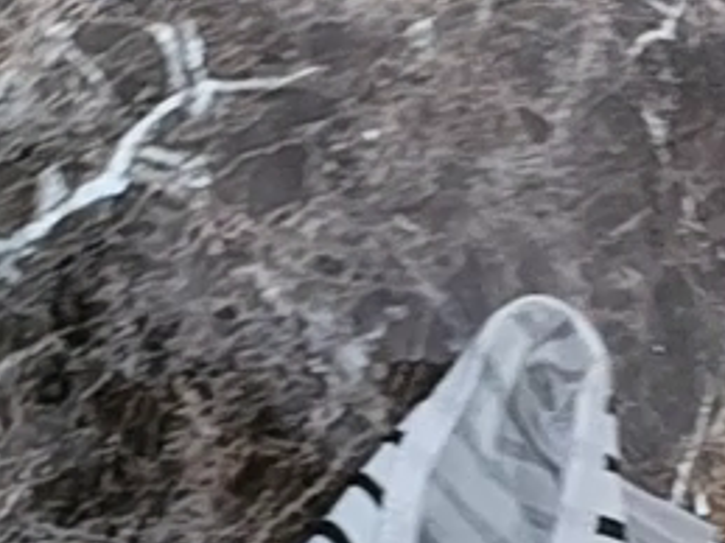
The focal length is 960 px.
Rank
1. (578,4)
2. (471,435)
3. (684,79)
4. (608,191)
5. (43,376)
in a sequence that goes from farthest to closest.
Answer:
1. (684,79)
2. (578,4)
3. (608,191)
4. (471,435)
5. (43,376)

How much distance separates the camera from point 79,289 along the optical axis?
235 millimetres

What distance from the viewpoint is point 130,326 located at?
0.239 metres

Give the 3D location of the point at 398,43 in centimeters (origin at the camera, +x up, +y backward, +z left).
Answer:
(8.0, -33.0, -1.4)

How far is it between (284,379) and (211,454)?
31 mm

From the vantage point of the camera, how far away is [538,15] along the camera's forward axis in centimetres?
38.4

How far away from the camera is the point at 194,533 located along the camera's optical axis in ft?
0.750

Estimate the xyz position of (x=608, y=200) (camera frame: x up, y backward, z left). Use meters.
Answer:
(0.029, -0.364, -0.095)

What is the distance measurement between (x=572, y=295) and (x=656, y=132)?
0.110m

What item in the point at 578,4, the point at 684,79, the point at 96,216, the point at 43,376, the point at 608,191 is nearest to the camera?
the point at 43,376

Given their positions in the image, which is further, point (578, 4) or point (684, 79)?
point (684, 79)

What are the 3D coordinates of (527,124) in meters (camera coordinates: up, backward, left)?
(0.055, -0.354, -0.062)

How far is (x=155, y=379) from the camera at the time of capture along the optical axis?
23.8 cm

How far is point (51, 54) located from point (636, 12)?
0.282 metres

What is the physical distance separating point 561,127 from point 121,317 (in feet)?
0.649

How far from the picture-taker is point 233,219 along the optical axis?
268 mm

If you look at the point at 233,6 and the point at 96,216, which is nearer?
the point at 96,216

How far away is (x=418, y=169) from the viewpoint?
1.027 ft

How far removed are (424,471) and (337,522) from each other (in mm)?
29

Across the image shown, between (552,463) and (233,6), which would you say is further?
(233,6)

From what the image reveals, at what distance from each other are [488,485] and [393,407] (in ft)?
0.119

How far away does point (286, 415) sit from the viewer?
25.5 centimetres

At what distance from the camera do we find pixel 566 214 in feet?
1.138
